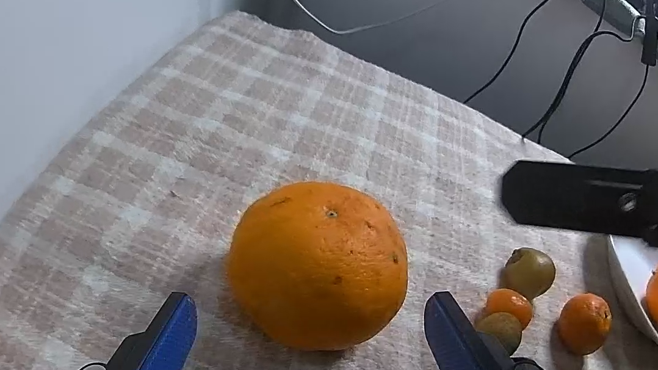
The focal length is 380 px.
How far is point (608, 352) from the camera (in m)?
0.190
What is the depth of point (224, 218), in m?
0.185
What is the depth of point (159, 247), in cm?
16.3
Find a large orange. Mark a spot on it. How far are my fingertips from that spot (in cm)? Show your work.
Where the fingertips would meet: pixel (310, 295), depth ≈ 13.1 cm
Large orange: pixel (316, 262), depth ≈ 12.2 cm
Ahead = object depth − fingertip depth = 12.2 − 13.1 = -0.9 cm
Right of the fingertips ≈ 0.2 cm
Down from the fingertips ≈ -1.4 cm
Straight-line distance = √(ahead² + right² + down²) = √((-0.9)² + 0.2² + (-1.4)²) = 1.7 cm
